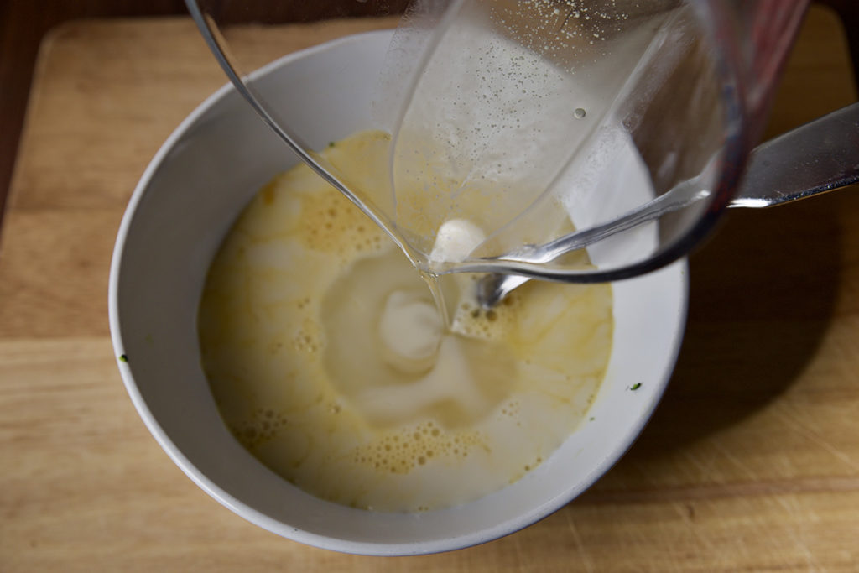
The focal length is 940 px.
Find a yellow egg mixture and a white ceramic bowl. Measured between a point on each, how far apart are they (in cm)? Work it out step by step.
Yellow egg mixture: at (387, 351), depth ~ 29.8 cm
White ceramic bowl: at (179, 277), depth ~ 28.6 cm
Gap in the image plane ~ 6.7 cm
Depth gap = 29.8 - 28.6 = 1.2 cm
Straight-line distance = sqrt(gap in the image plane**2 + depth gap**2) = sqrt(6.7**2 + 1.2**2) = 6.8 cm
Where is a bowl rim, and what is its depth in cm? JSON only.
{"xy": [267, 519], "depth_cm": 23.9}
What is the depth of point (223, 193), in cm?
29.7
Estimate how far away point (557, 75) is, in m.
0.25
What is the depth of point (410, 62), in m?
0.27
